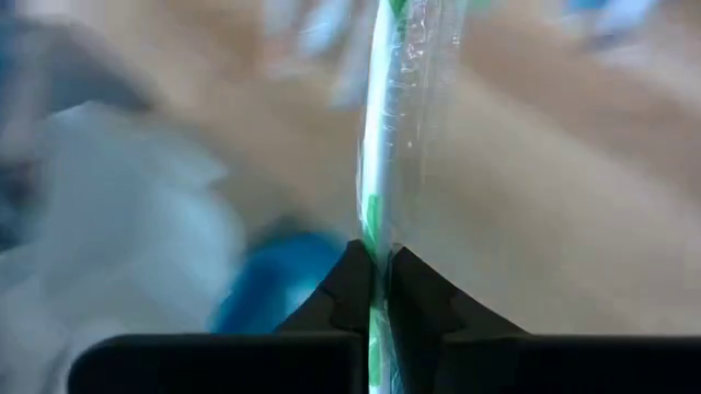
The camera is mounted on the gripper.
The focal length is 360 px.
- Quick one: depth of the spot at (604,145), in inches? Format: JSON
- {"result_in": 7.4}
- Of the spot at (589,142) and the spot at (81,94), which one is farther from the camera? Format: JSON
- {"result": "spot at (81,94)"}
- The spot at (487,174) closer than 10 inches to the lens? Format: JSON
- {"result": true}
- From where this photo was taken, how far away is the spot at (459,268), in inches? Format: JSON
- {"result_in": 9.3}
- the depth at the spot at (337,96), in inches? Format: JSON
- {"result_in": 9.3}
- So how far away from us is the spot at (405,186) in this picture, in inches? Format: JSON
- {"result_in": 9.3}
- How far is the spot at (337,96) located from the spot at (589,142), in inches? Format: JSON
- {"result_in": 5.9}
